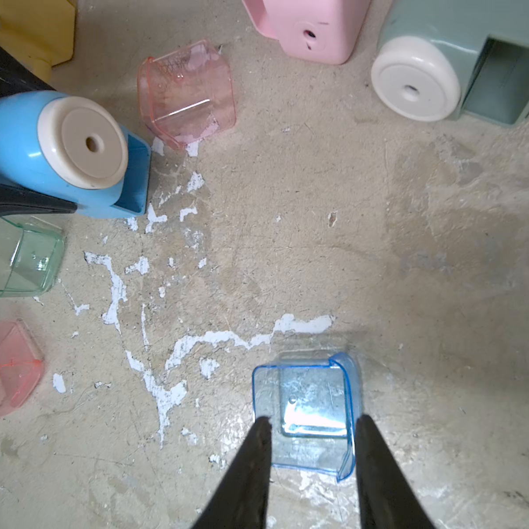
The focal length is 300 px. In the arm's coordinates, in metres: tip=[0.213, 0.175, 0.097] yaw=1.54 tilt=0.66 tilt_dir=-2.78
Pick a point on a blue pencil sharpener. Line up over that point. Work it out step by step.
Blue pencil sharpener: at (46, 142)
Going straight down, the gripper lands at: (351, 376)
Gap right in the image: about -0.152 m
Gap up in the image: about 0.118 m
Image right, in the arm's axes = (cos(yaw), sin(yaw)) = (cos(1.54), sin(1.54)) = (0.031, 1.000)
Image up, in the arm's axes = (-sin(yaw), cos(yaw)) = (-1.000, 0.031)
Move = gap right * image right + gap up * image up = -0.152 * (0.031, 1.000) + 0.118 * (-1.000, 0.031) = (-0.123, -0.148) m
Goal = tip + move = (0.213, 0.175) + (-0.123, -0.148) = (0.090, 0.027) m
Distance to move = sqrt((-0.123)^2 + (-0.148)^2) = 0.192 m
Lined up before the move (within 0.02 m)? 0.192 >= 0.02, so no
